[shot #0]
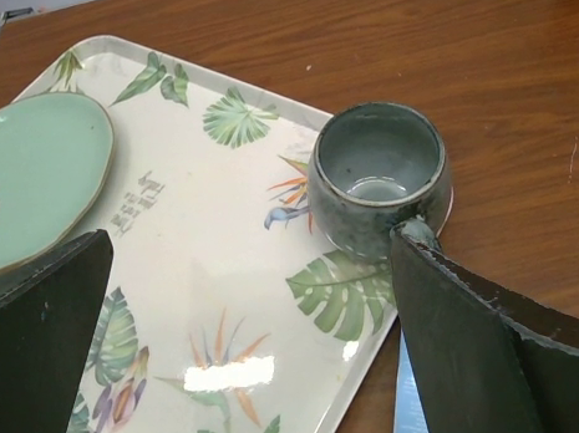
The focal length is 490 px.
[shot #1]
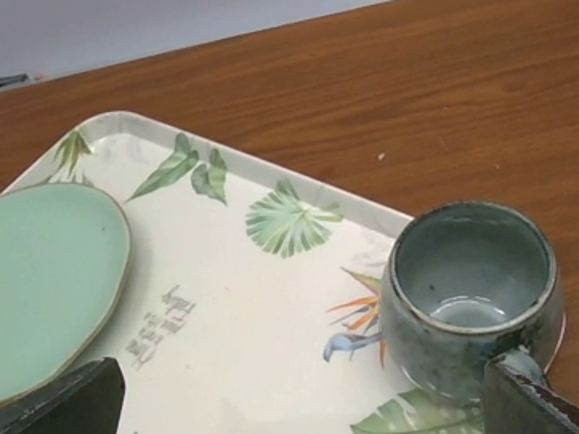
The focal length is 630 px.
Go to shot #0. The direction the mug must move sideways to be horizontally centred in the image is left.
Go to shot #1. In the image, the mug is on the right.
